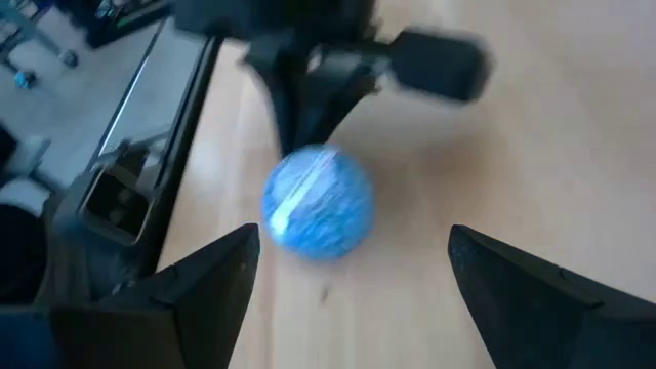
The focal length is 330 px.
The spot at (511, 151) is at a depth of 18.2 cm.
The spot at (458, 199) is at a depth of 17.7 cm.
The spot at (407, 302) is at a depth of 15.6 cm.
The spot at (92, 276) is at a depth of 23.7 cm.
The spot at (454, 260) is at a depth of 10.3 cm.
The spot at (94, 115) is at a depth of 243.5 cm.
